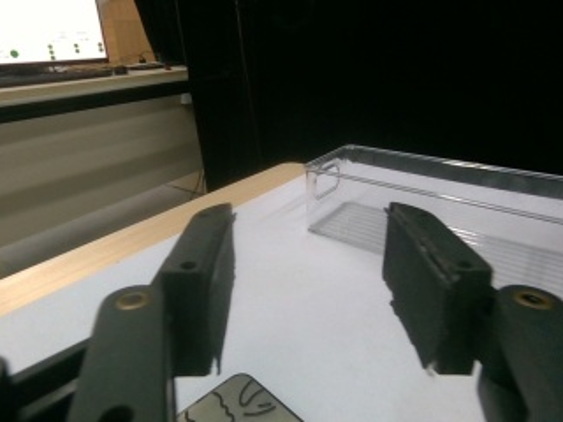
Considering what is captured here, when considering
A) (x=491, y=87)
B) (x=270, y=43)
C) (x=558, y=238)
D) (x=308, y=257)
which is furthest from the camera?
(x=270, y=43)

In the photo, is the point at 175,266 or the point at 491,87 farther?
the point at 491,87

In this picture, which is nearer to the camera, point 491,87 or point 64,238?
point 491,87

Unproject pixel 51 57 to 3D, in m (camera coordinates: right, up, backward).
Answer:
(-0.919, 0.616, -1.498)

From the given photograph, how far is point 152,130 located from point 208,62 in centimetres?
44.8

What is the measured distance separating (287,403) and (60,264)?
0.307 m

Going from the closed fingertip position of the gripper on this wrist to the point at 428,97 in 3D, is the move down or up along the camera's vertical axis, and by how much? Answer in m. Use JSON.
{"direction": "up", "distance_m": 0.282}

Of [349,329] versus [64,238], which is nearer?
[349,329]

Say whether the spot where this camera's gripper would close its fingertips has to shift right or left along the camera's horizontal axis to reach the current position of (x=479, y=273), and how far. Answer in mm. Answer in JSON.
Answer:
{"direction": "right", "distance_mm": 29}

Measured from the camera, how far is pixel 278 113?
4.494 ft

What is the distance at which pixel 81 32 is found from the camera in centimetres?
154.9

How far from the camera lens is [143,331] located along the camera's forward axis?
0.204 ft

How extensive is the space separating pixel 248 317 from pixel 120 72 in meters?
1.584

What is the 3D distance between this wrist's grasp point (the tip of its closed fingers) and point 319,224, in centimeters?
29.0

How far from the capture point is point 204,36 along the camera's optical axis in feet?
4.189

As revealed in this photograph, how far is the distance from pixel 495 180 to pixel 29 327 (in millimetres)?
420

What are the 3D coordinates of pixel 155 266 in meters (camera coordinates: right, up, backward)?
(-0.118, -0.052, -0.357)

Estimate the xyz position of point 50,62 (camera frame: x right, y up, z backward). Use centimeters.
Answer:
(-92.5, 59.4, -149.7)

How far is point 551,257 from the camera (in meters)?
0.282

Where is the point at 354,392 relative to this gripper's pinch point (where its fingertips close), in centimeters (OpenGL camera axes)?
(3.6, -10.1, -11.4)

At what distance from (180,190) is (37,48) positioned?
2.607 feet

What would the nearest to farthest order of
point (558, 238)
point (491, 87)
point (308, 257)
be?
point (558, 238), point (308, 257), point (491, 87)

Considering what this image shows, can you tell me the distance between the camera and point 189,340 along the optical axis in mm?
75

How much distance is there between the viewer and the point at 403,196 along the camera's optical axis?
13.06 inches

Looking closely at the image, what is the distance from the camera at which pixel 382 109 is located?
104.3 centimetres

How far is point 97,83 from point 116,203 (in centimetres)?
56.2

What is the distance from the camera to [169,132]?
1677mm
